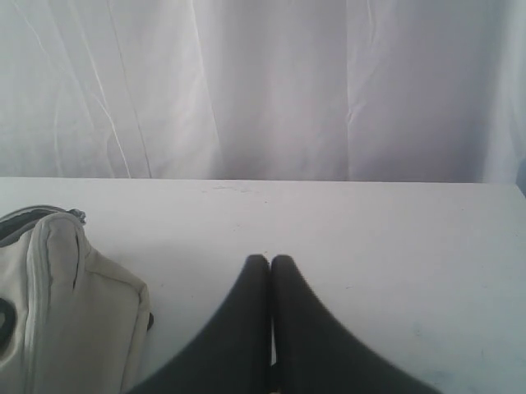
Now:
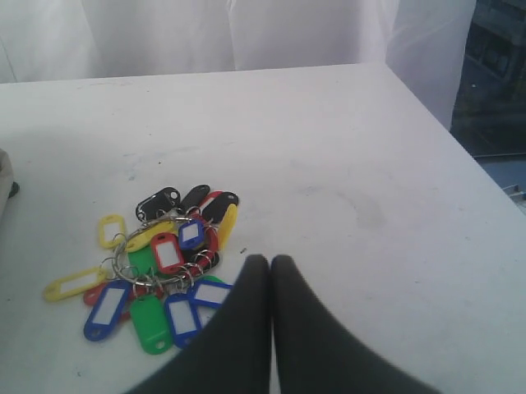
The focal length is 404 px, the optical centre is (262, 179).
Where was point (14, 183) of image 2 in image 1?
[150, 314]
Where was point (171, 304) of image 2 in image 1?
out of view
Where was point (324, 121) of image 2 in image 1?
[448, 268]
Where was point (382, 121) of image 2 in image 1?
[517, 277]
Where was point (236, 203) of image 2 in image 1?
hidden
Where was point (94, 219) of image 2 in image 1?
hidden
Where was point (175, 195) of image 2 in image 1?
hidden
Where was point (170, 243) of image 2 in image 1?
out of view
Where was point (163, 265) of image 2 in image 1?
out of view
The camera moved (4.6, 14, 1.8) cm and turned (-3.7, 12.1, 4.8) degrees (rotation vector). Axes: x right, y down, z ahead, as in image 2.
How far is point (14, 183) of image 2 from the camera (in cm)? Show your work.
Same point in image 1: (150, 314)
Lens distortion: small
Without the rotation = (150, 314) rotated by (3.7, -12.1, -4.8) degrees = (66, 308)
Shift in y = 308 - 183 = 125 px
Pixels from centre = 308 - 179 = 129 px
Depth = (focal length * move down - pixels from centre * move ahead) / shift = (404 * 14 - 129 * 1.8) / 125 = (5656 - 232.2) / 125 = 5423.8 / 125 = 43.4 cm
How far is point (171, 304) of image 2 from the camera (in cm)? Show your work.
Same point in image 1: out of view, so can't triangulate
Depth by eye ≈ 29.5 cm
